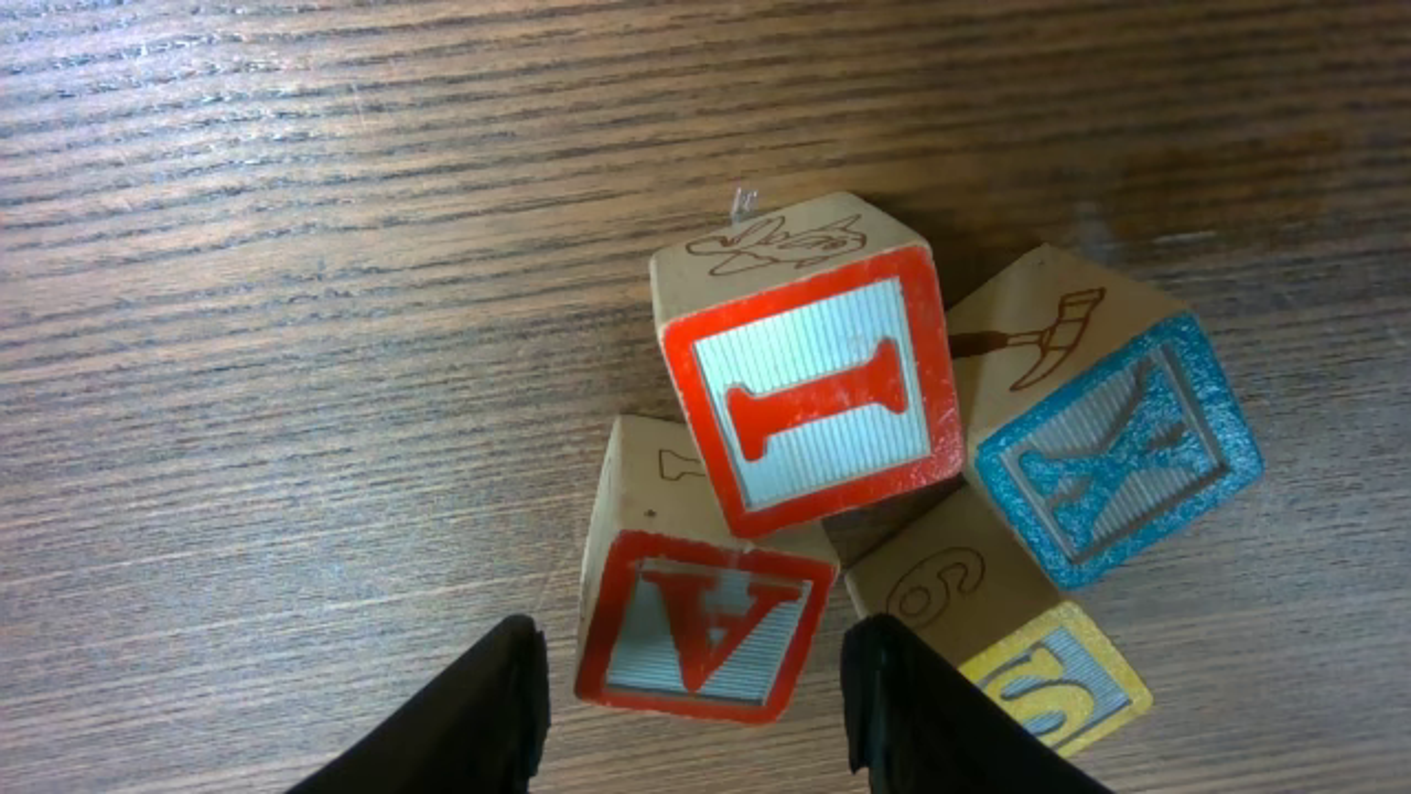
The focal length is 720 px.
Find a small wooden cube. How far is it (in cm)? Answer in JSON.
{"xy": [796, 296], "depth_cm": 7.4}
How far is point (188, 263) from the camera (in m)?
0.097
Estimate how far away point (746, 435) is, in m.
0.081
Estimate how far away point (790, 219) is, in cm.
9.4
